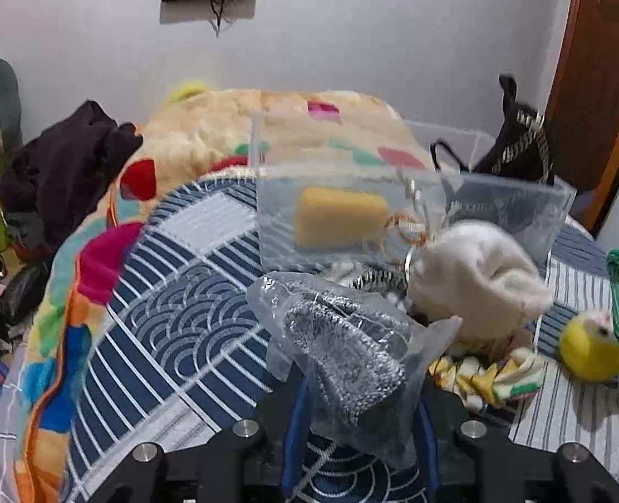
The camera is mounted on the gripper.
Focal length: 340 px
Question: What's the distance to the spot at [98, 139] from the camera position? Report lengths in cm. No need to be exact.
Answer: Roughly 58 cm.

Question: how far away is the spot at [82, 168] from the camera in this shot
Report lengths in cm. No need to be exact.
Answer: Roughly 55 cm.

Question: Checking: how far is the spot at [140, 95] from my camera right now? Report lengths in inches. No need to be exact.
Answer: Roughly 51 in.

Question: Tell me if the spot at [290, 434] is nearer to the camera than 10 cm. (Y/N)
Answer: Y.

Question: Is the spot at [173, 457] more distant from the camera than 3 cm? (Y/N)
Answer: Y.

